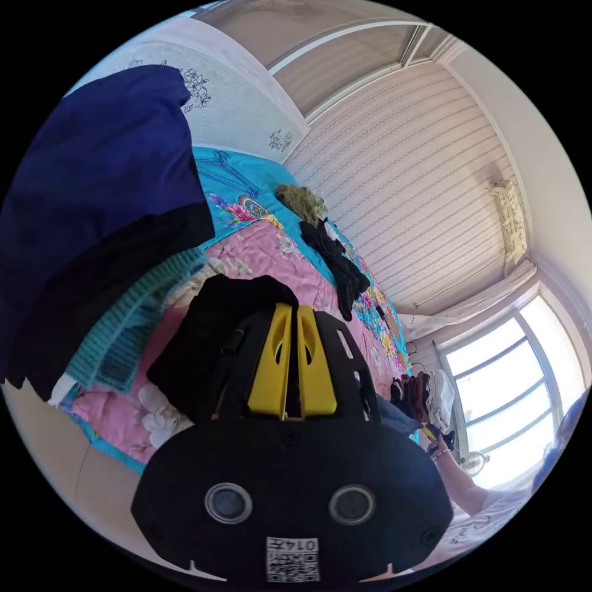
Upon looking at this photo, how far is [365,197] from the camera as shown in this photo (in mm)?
1559

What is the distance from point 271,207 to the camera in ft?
2.73

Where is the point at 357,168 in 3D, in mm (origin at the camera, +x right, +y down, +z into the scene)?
(606, -1369, 1400)

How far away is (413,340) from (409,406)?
71.56 inches

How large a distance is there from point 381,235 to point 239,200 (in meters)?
1.66

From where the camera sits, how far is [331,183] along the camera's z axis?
1.57 metres

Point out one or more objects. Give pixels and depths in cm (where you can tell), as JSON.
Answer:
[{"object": "black loose pants", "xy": [209, 333]}, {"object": "pink floral quilt", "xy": [290, 259], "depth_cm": 68.9}, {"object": "navy garment", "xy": [105, 185]}]

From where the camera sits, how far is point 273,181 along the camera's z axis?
41.73 inches

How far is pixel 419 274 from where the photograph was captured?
1881 mm

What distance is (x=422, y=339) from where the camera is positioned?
2124 millimetres

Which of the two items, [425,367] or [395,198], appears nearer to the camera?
[395,198]

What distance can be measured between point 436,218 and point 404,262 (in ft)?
2.16

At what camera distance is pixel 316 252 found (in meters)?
0.95

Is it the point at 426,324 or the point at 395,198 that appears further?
the point at 426,324

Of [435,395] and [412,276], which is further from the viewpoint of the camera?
[412,276]

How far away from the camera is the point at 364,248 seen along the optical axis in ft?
6.25

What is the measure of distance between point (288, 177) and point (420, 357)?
277.7cm

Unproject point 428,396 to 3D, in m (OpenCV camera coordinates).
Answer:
(0.708, 0.514, 0.703)
